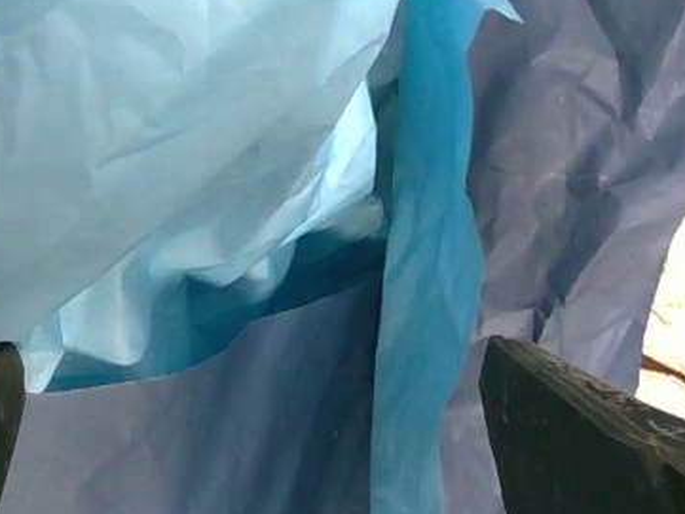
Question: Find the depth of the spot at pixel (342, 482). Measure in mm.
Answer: 232 millimetres

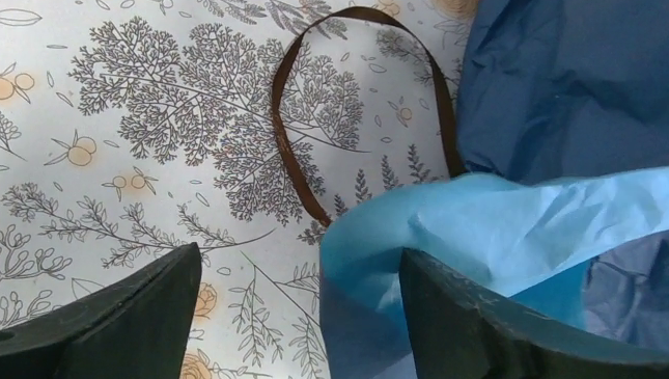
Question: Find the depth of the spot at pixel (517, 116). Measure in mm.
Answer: 259 millimetres

